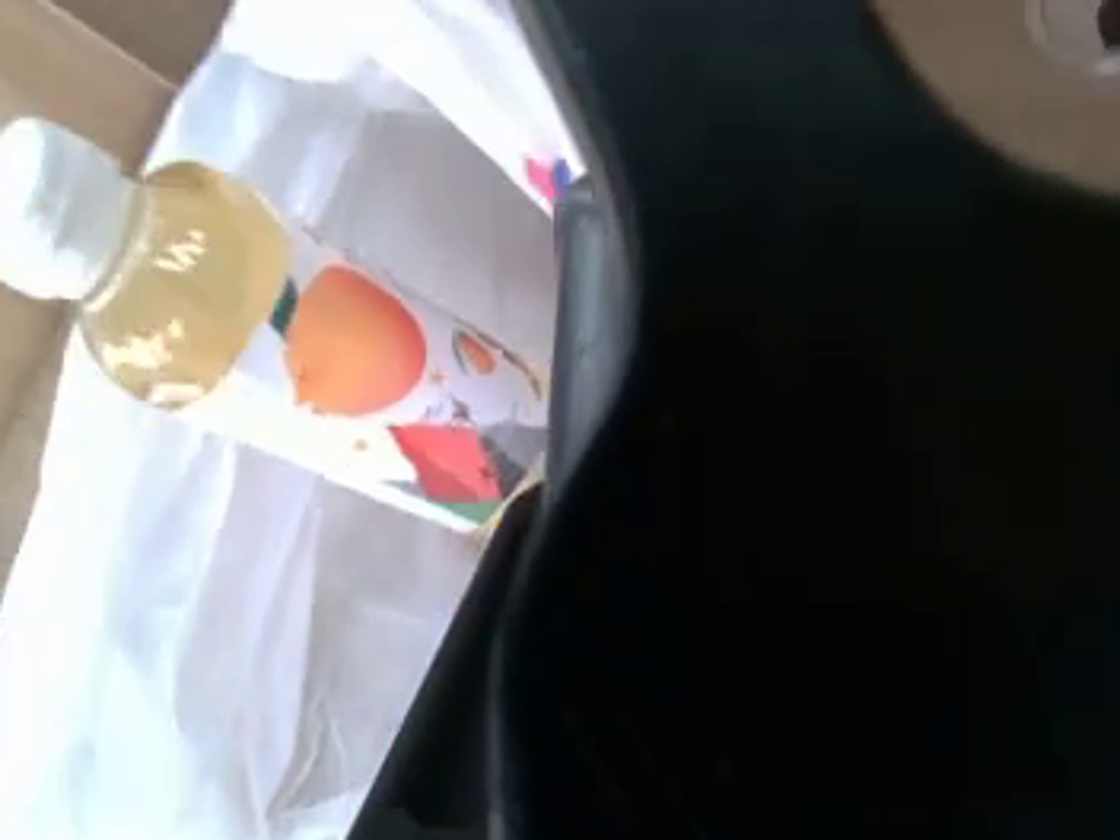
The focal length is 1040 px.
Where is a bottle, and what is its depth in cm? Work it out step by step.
Pixel: (256, 332)
Endpoints: (190, 418), (303, 237)
Size in pixels = √((303 − 190)² + (418 − 237)²) = 213 px
Physical size ≈ 5.8 cm
Depth = focal length × physical size / size in pixels = 1040 × 5.8 / 213 = 28.3 cm
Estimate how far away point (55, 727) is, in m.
0.34
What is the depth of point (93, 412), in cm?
34.7
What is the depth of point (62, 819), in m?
0.34
